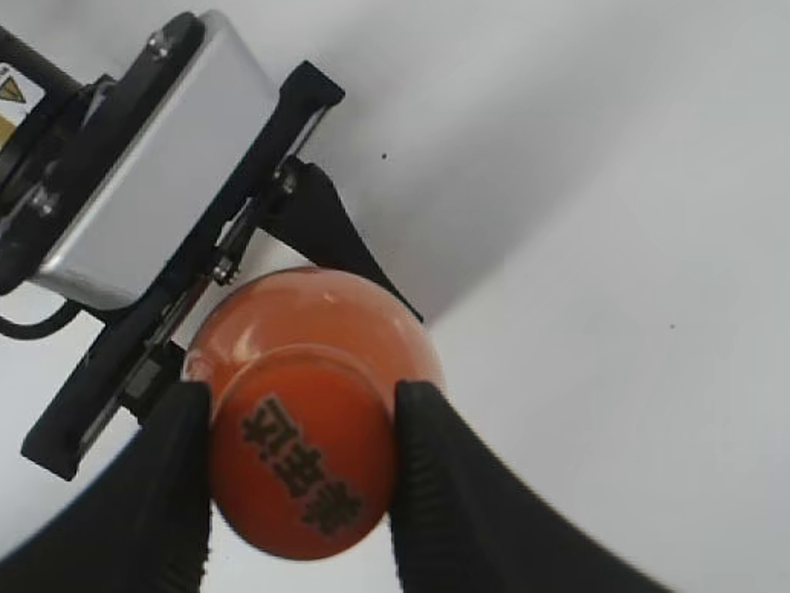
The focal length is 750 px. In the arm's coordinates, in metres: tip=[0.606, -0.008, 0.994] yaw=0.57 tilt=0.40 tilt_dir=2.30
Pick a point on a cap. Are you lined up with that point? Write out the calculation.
Cap: pixel (301, 460)
Going straight down, the gripper lands at: (305, 441)
Error right in the image ≈ 0.000 m
Error up in the image ≈ 0.000 m
Image right, in the arm's axes = (cos(yaw), sin(yaw)) = (cos(0.57), sin(0.57)) = (0.842, 0.540)
Image up, in the arm's axes = (-sin(yaw), cos(yaw)) = (-0.540, 0.842)
Move = error right × image right + error up × image up = 0.000 × (0.842, 0.540) + 0.000 × (-0.540, 0.842) = (0.000, 0.000) m
Target = tip + move = (0.606, -0.008) + (0.000, 0.000) = (0.606, -0.008) m
Distance to move = √(0.000² + 0.000²) = 0.000 m
Lined up (within 0.02 m)? 0.000 < 0.02, so yes
